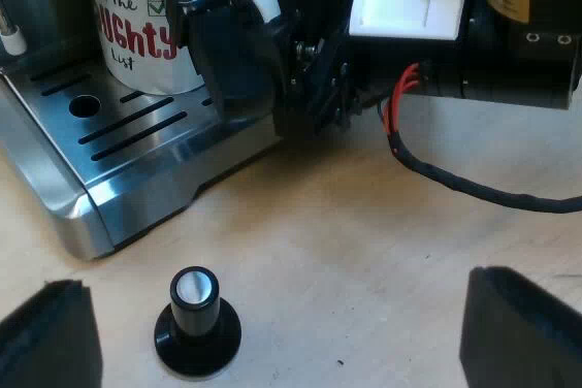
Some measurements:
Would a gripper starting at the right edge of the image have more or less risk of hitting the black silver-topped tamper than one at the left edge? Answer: less
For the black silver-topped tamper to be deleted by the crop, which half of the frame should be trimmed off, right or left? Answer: left
